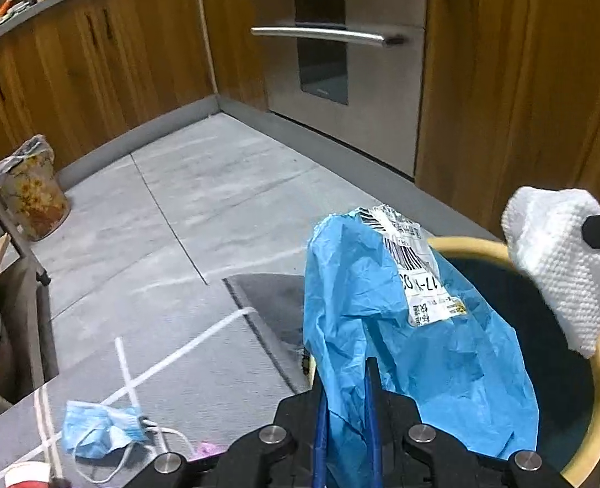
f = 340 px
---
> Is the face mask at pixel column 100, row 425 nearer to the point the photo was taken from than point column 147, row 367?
yes
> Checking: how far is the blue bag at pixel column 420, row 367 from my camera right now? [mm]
111 mm
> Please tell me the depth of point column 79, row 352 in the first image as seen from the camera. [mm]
581 mm
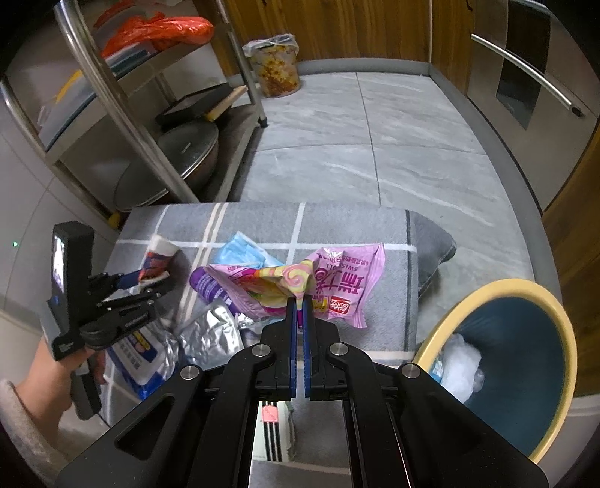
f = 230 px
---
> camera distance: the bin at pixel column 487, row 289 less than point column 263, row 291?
no
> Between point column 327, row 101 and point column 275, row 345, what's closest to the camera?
point column 275, row 345
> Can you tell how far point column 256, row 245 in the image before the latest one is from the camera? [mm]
734 mm
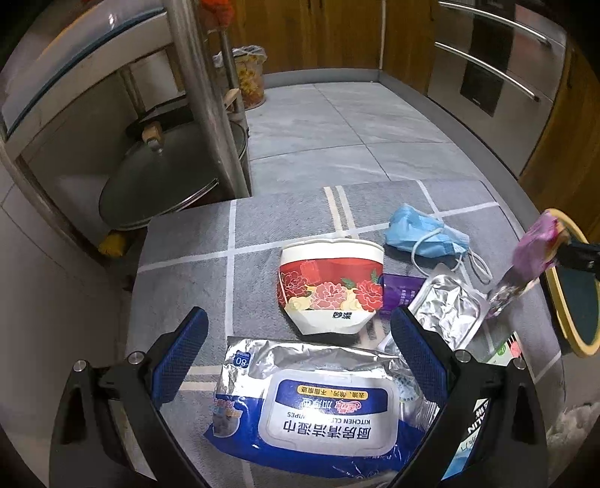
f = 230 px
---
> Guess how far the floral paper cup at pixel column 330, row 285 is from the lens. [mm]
177 mm
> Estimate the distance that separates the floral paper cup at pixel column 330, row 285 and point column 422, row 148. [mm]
790 mm
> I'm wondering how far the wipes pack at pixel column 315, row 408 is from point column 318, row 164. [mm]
639 mm
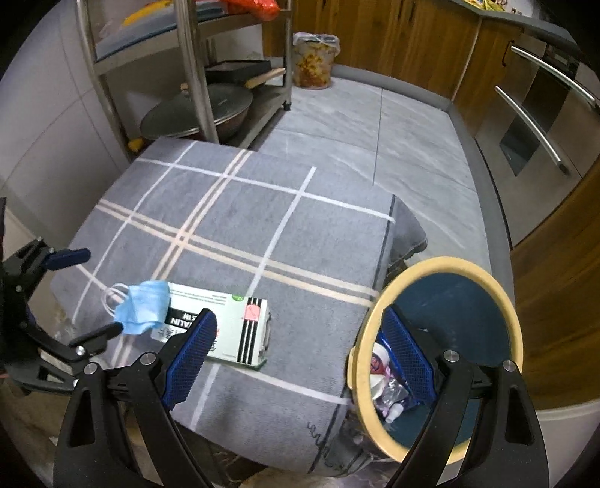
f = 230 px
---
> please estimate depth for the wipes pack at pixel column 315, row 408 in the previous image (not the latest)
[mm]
128 mm
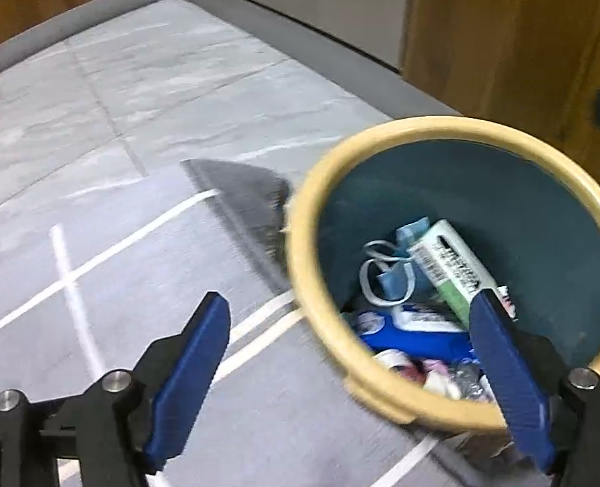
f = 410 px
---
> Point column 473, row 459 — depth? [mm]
202 mm
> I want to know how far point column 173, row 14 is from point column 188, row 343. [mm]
1362 mm
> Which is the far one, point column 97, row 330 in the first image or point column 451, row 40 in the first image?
point column 97, row 330 in the first image
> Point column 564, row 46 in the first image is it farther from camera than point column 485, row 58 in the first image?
no
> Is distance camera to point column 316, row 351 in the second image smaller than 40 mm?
no
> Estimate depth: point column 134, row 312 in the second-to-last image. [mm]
180 mm
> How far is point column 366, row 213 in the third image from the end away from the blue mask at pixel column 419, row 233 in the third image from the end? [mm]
69 mm
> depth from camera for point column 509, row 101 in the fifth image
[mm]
508 mm
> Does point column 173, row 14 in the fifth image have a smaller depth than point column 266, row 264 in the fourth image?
no
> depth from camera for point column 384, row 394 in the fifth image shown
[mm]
196 mm
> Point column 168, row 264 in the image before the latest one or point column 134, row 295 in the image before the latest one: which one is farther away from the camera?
point column 168, row 264 in the image before the latest one
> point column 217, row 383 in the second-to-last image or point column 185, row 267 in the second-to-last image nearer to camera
point column 217, row 383 in the second-to-last image
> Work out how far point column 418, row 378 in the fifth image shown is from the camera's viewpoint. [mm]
337 mm
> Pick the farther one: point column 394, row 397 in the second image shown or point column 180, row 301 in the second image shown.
point column 180, row 301 in the second image shown
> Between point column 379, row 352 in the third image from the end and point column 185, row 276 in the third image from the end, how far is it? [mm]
196 mm
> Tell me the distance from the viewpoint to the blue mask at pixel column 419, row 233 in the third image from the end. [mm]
201 mm
